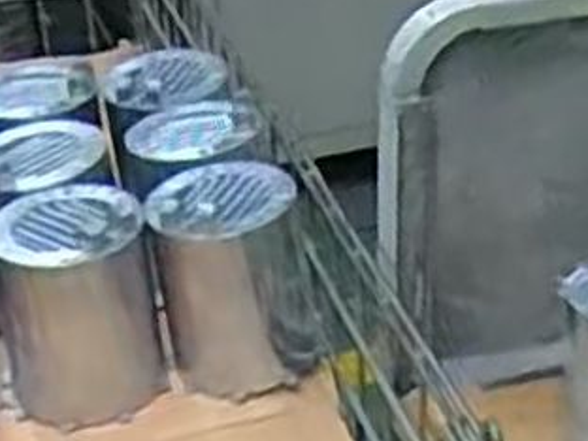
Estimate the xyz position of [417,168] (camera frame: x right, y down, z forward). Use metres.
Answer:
(0.067, -0.028, 0.705)

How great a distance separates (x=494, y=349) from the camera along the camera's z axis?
31.89 inches

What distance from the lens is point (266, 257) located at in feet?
2.49

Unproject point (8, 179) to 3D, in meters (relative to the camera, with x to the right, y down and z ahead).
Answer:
(-0.175, -0.025, 0.813)

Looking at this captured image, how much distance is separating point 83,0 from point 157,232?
78.0 centimetres

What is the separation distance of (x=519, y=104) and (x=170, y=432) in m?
0.28

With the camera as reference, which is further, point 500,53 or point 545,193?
point 545,193

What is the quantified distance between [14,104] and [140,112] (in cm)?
9.6

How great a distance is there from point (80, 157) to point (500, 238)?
27.1 cm

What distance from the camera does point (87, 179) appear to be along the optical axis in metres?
0.80

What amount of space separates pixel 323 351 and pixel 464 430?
0.736ft

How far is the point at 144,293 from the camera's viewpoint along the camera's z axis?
854mm

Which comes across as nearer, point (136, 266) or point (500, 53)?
point (500, 53)

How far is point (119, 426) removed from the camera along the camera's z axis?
760mm

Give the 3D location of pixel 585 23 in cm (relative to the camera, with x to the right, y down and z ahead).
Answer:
(15.9, -10.8, 69.6)

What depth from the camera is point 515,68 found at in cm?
71.0

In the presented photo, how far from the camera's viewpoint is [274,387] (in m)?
0.79

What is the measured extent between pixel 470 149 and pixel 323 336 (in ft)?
0.50

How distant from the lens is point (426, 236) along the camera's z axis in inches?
29.49

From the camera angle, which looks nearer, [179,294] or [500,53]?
[500,53]

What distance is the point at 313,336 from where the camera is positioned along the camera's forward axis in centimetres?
80.3
